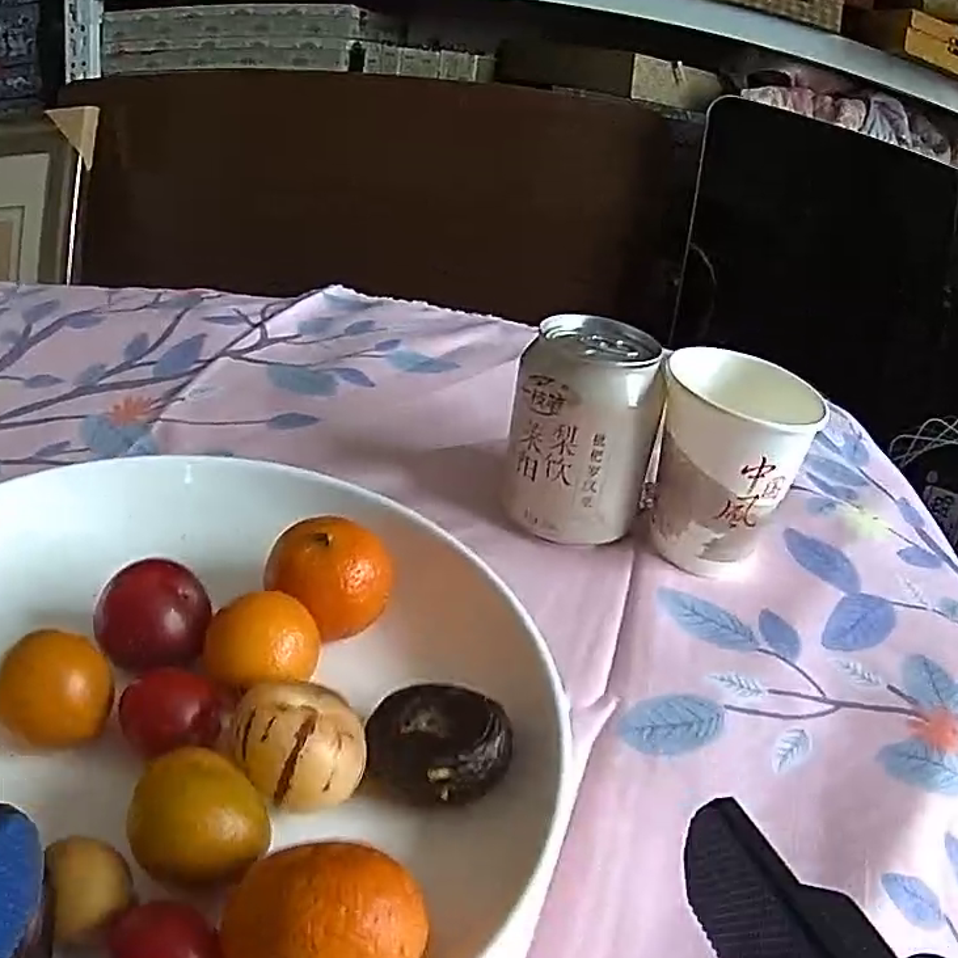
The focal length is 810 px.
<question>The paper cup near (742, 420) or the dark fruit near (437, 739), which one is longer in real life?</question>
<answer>paper cup</answer>
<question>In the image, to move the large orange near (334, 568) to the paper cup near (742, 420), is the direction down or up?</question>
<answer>up</answer>
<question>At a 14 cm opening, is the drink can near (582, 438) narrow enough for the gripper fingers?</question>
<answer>Yes.</answer>
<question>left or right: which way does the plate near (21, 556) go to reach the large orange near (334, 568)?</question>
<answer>right</answer>
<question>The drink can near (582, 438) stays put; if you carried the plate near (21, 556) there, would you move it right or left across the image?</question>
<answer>right</answer>
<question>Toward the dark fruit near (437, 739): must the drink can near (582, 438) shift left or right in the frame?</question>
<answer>left</answer>
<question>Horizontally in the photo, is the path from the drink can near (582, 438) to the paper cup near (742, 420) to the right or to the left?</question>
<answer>right</answer>
